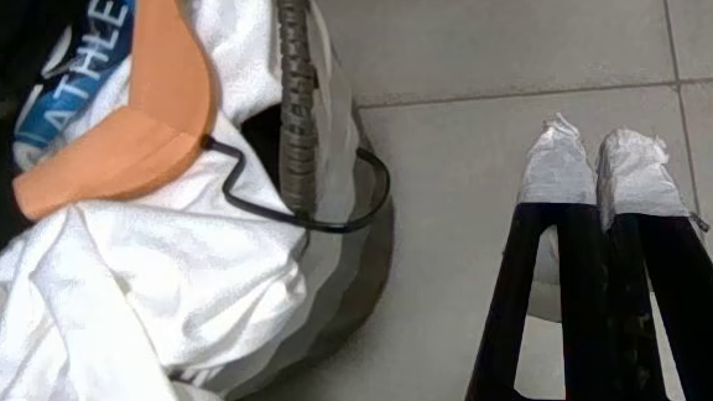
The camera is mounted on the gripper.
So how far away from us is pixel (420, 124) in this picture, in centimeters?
76.4 centimeters
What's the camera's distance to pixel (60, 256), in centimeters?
38.5 centimeters
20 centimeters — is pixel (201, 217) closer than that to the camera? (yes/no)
no
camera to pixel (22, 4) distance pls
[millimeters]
448 millimeters
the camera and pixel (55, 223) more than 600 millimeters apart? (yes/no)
no
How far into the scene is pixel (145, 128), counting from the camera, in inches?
16.0 inches
